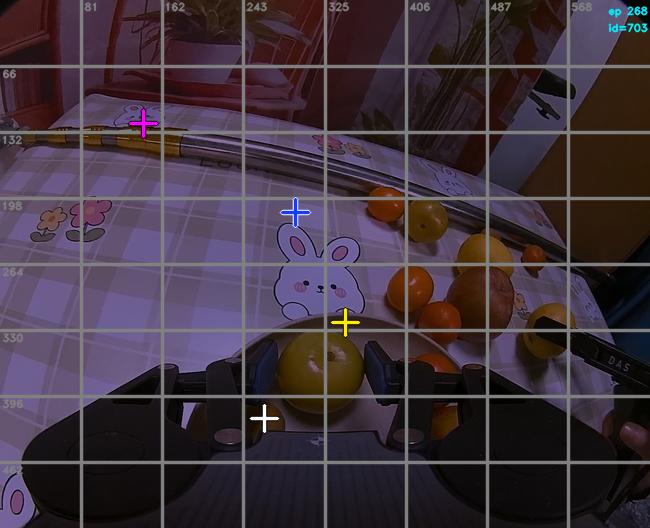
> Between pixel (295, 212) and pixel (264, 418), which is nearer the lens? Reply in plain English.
From the camera's viewpoint, the closer of pixel (264, 418) and pixel (295, 212) is pixel (264, 418).
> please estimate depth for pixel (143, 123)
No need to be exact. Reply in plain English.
The distance from the camera to pixel (143, 123) is 29 cm.
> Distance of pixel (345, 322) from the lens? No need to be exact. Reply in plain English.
The z-distance from the camera to pixel (345, 322) is 18 cm.
